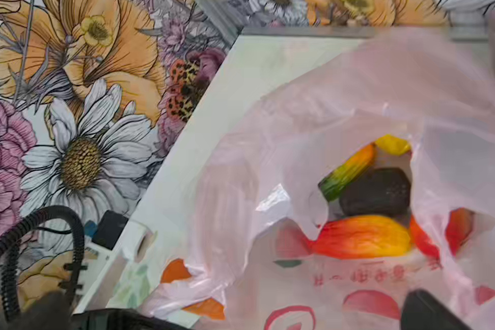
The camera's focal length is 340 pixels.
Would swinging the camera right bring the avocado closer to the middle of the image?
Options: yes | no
yes
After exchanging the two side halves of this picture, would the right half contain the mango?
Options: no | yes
no
